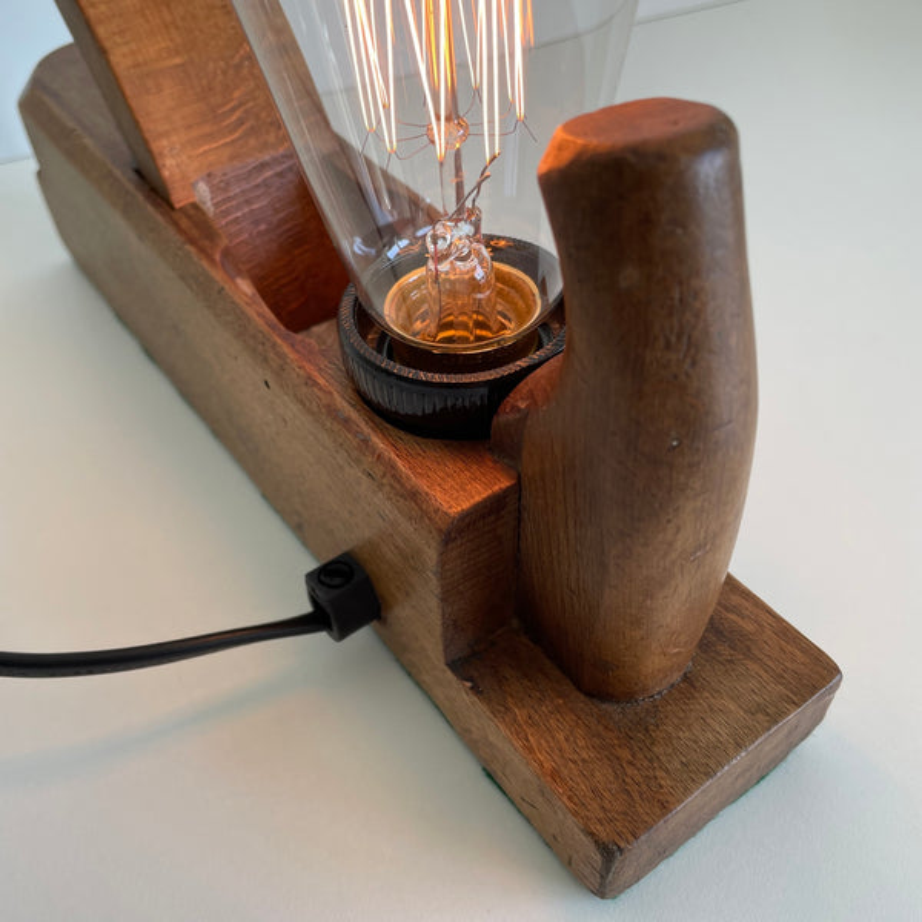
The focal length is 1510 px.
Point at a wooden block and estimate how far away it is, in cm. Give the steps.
Position in the image: (421, 530)
Opposite edges: (22, 106), (710, 813)
Size in pixels = sqrt((710 - 22)^2 + (813 - 106)^2) = 987 px
Actual size ≈ 23.9 cm
Depth = focal length * actual size / size in pixels = 1510 * 23.9 / 987 = 36.6 cm
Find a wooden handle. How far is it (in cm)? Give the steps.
Position in the image: (636, 395)
Opposite edges: (613, 695), (659, 100)
Size in pixels = sqrt((659 - 613)^2 + (695 - 100)^2) = 597 px
Actual size ≈ 12.0 cm
Depth = focal length * actual size / size in pixels = 1510 * 12.0 / 597 = 30.4 cm
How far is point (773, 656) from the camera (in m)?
0.37
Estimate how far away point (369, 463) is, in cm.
35.6
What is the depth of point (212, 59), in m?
0.43
